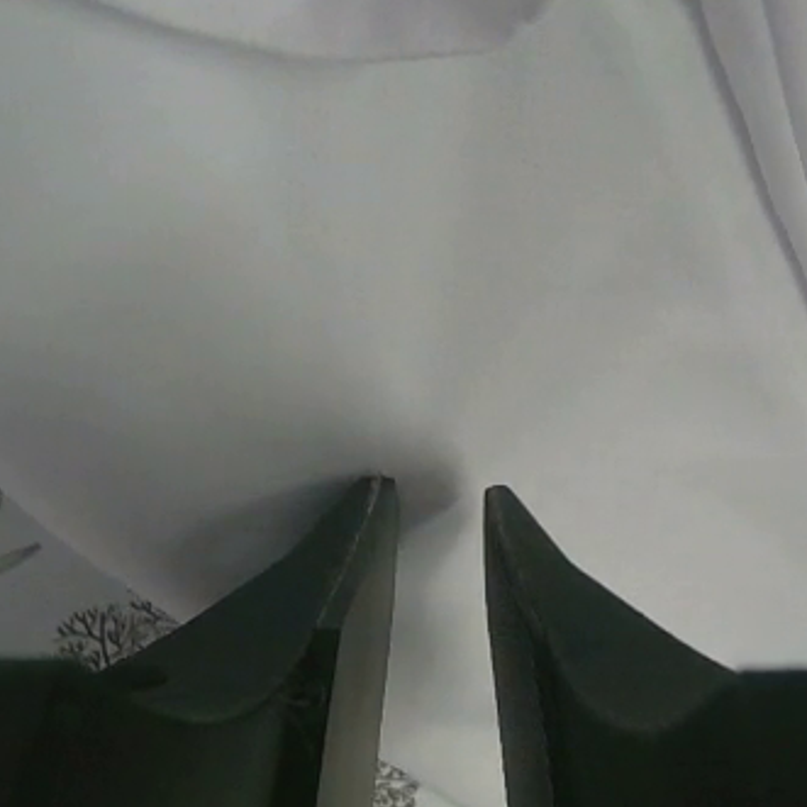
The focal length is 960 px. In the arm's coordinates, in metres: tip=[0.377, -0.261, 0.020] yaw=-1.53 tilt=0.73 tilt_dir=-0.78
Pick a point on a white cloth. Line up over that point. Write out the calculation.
White cloth: pixel (191, 281)
Where the gripper would land: (405, 482)
Gap right in the image ≈ -0.031 m
Gap up in the image ≈ 0.039 m
Image right, in the arm's axes = (cos(yaw), sin(yaw)) = (cos(-1.53), sin(-1.53)) = (0.041, -0.999)
Image up, in the arm's axes = (-sin(yaw), cos(yaw)) = (0.999, 0.041)
Move = gap right × image right + gap up × image up = -0.031 × (0.041, -0.999) + 0.039 × (0.999, 0.041) = (0.038, 0.033) m
Goal = tip + move = (0.377, -0.261) + (0.038, 0.033) = (0.415, -0.228) m
Distance to move = √(0.038² + 0.033²) = 0.050 m
Lined up to begin with (within 0.02 m)? 0.050 ≥ 0.02, so no
